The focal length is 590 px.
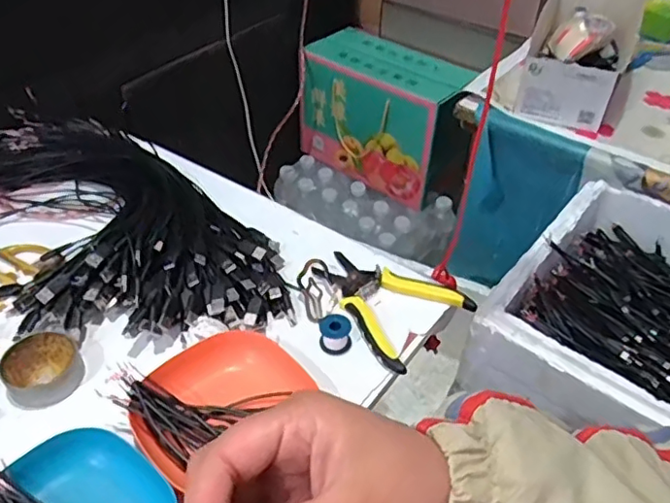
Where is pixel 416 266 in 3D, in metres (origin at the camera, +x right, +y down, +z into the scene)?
(0.144, 0.027, 1.050)

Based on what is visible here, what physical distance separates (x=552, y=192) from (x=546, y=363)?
36.2 cm

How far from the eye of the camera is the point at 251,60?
1.053 metres

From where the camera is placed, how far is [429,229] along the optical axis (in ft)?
3.837

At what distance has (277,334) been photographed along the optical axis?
571 mm

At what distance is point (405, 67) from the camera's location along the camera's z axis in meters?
1.099

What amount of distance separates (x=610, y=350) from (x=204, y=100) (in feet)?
2.332

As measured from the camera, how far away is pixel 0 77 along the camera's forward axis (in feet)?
2.411

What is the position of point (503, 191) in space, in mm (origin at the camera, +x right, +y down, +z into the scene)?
(263, -93, 925)

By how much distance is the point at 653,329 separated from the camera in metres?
0.663

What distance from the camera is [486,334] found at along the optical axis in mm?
622

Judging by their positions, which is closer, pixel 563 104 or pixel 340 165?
pixel 563 104

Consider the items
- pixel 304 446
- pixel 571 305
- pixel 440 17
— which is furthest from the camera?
pixel 440 17

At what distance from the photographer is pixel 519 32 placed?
1.044 m

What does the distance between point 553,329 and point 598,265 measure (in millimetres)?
161

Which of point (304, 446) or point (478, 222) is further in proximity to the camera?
point (478, 222)

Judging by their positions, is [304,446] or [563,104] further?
[563,104]

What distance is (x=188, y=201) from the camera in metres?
0.655

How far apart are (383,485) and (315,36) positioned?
1.088 meters

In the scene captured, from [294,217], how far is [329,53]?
54.1cm

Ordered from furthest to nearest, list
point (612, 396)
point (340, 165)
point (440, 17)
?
1. point (340, 165)
2. point (440, 17)
3. point (612, 396)

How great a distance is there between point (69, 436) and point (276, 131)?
2.554 feet

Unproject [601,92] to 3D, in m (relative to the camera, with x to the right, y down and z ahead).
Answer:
(0.349, -0.208, 0.777)
